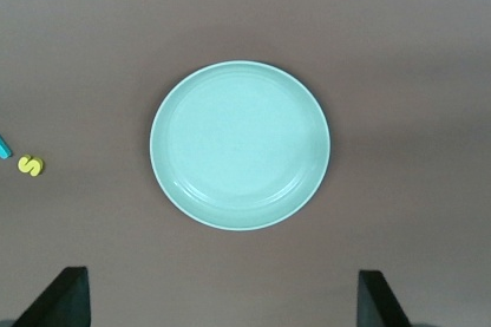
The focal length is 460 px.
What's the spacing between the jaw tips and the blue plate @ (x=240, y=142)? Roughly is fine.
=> around 36 cm
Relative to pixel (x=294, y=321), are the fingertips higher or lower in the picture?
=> higher
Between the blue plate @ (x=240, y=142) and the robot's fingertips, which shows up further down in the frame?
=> the robot's fingertips
